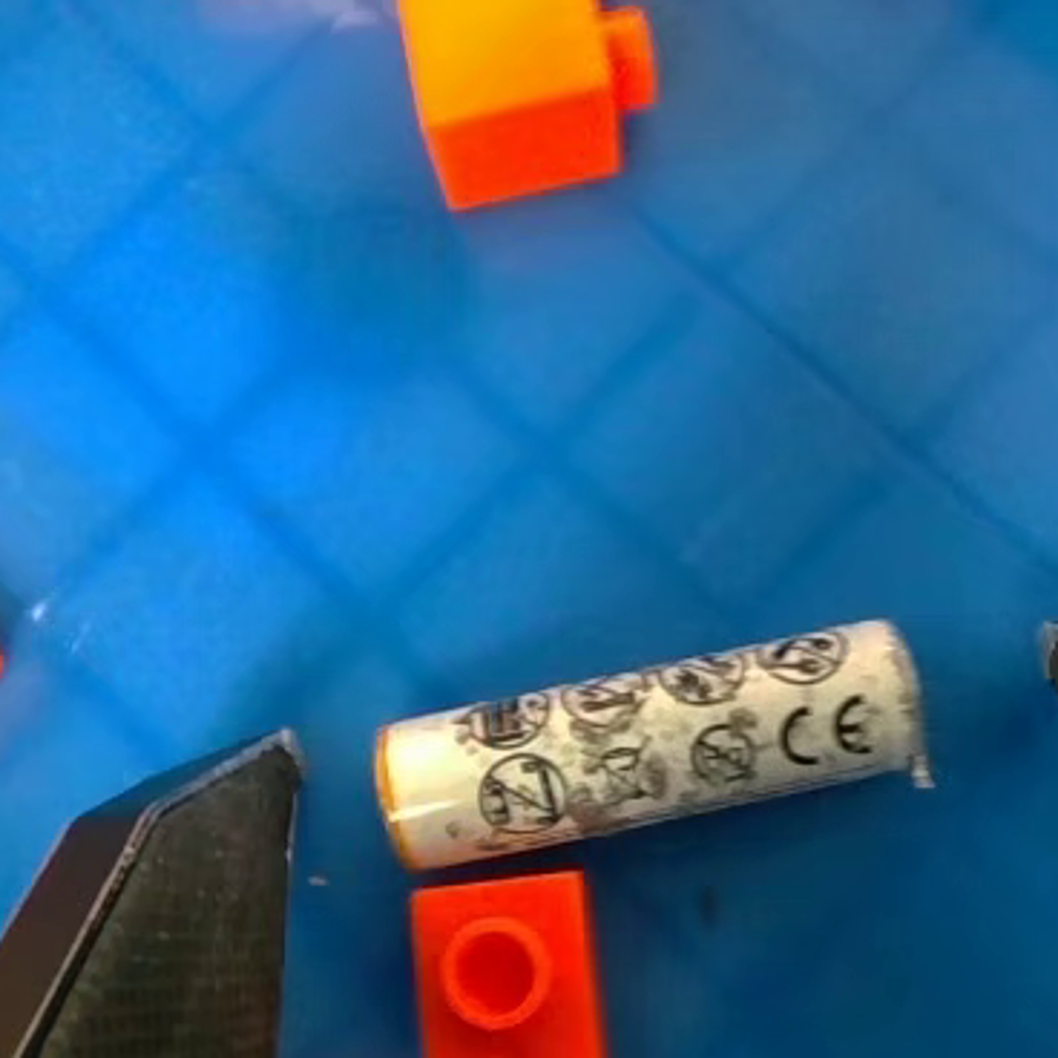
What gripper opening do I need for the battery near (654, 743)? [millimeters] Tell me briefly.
Measured across, the battery near (654, 743) comes to 14 mm.
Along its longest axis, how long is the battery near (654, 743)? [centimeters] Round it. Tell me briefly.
A ruler laid along the battery near (654, 743) would read about 5 cm.
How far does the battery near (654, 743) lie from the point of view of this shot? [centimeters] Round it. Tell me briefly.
Seen from the camera, the battery near (654, 743) lies at a depth of 10 cm.
